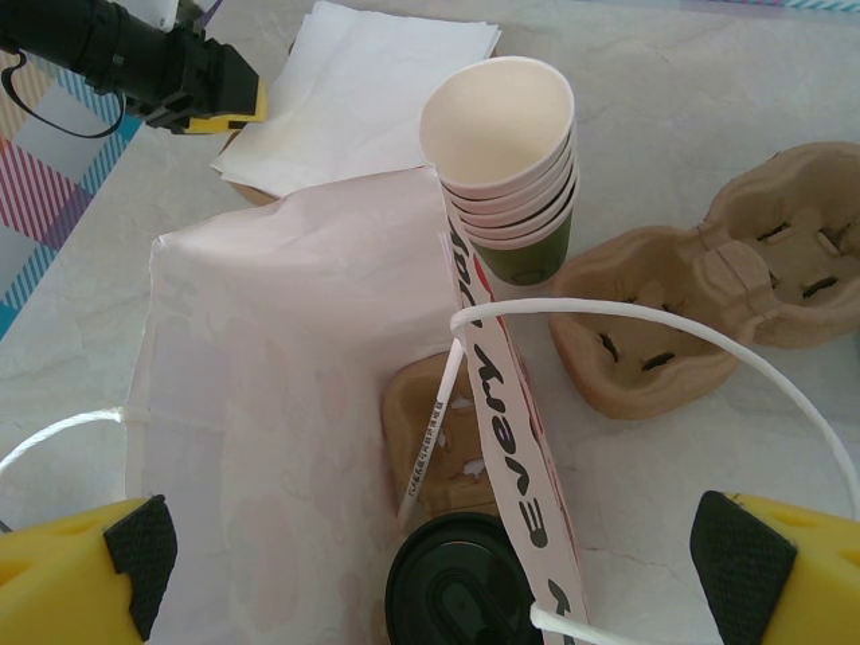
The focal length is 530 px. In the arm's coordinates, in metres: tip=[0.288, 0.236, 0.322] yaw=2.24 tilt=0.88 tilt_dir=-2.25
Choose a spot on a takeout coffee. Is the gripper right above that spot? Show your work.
Takeout coffee: at (464, 598)
Where the gripper would land: (544, 535)
Error right in the picture ≈ -0.033 m
Error up in the picture ≈ -0.029 m
Picture right, in the arm's axes = (cos(yaw), sin(yaw)) = (cos(2.24), sin(2.24)) = (-0.620, 0.784)
Picture up, in the arm's axes = (-sin(yaw), cos(yaw)) = (-0.784, -0.620)
Move = error right × picture right + error up × picture up = -0.033 × (-0.620, 0.784) + (-0.029) × (-0.784, -0.620) = (0.043, -0.008) m
Goal = tip + move = (0.288, 0.236) + (0.043, -0.008) = (0.331, 0.228) m
Length of the move = √(0.043² + (-0.008)²) = 0.044 m
Lined up (within 0.02 m)? 0.044 ≥ 0.02, so no
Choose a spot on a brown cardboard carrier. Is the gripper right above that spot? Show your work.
Brown cardboard carrier: at (409, 406)
Where the gripper would land: (544, 535)
Error right in the picture ≈ -0.086 m
Error up in the picture ≈ 0.090 m
Picture right, in the arm's axes = (cos(yaw), sin(yaw)) = (cos(2.24), sin(2.24)) = (-0.620, 0.784)
Picture up, in the arm's axes = (-sin(yaw), cos(yaw)) = (-0.784, -0.620)
Move = error right × picture right + error up × picture up = -0.086 × (-0.620, 0.784) + 0.090 × (-0.784, -0.620) = (-0.017, -0.123) m
Goal = tip + move = (0.288, 0.236) + (-0.017, -0.123) = (0.271, 0.113) m
Length of the move = √((-0.017)² + (-0.123)²) = 0.124 m
Lined up (within 0.02 m)? 0.124 ≥ 0.02, so no
